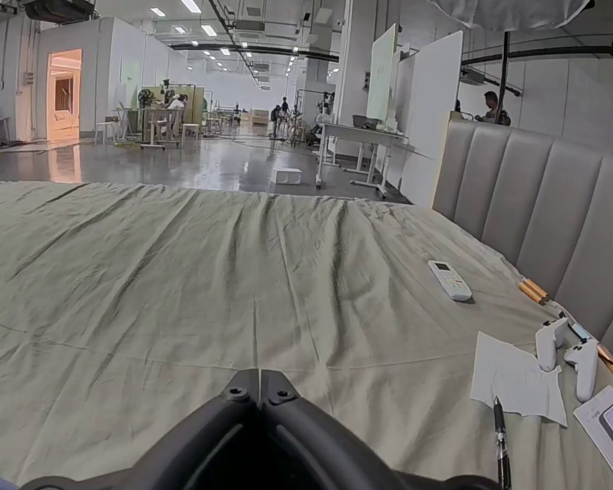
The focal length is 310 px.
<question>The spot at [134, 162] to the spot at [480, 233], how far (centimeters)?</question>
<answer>437.5</answer>
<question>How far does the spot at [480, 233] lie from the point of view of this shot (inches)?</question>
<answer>33.2</answer>
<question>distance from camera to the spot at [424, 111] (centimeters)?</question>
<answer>294.7</answer>
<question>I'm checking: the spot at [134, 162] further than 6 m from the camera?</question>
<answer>No.</answer>
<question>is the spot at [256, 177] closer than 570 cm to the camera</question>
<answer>Yes.</answer>
